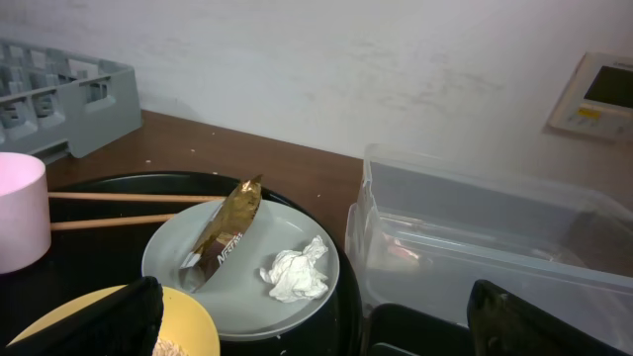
(1) Which answer, right or left, is the mistaken side of the gripper where the pink cup sits in the camera view?
Solution: Right.
(2) If the pink cup were slid straight up to the top edge of the photo, would it still be in the right half?
Solution: No.
